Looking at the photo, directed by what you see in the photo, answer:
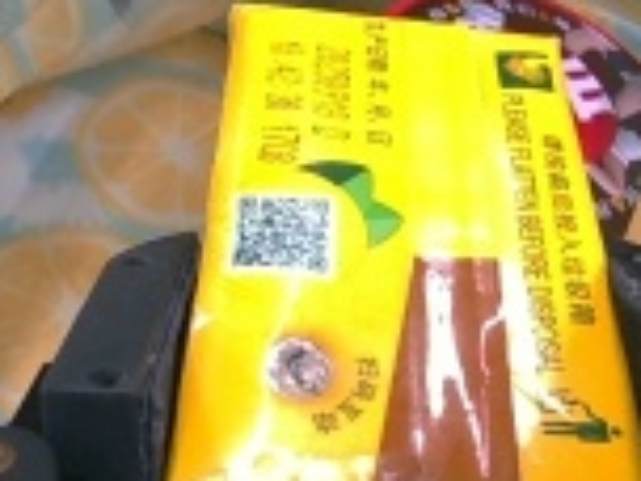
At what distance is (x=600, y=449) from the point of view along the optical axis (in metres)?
0.08

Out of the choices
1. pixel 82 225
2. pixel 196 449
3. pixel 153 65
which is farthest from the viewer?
pixel 153 65

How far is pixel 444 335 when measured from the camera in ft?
0.28

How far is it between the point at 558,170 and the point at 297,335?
38 millimetres

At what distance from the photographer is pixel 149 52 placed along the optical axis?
0.827 feet

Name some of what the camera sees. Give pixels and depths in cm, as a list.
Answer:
- carton (398, 360): 8.2 cm

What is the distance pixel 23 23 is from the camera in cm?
18.6

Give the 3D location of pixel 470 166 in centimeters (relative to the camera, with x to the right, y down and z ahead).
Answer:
(1.6, -0.8, 10.0)

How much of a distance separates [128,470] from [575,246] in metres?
0.05

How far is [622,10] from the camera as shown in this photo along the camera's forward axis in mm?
218

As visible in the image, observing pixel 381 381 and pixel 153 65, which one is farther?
pixel 153 65

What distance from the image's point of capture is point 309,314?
0.08m

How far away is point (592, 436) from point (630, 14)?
0.527 ft

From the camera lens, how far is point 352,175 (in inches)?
3.83

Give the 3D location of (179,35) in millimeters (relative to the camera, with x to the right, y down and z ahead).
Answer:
(-37, -52, 238)

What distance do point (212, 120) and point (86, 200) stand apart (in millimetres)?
44

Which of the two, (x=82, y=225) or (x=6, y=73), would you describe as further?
(x=82, y=225)

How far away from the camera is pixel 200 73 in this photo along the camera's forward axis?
0.26m
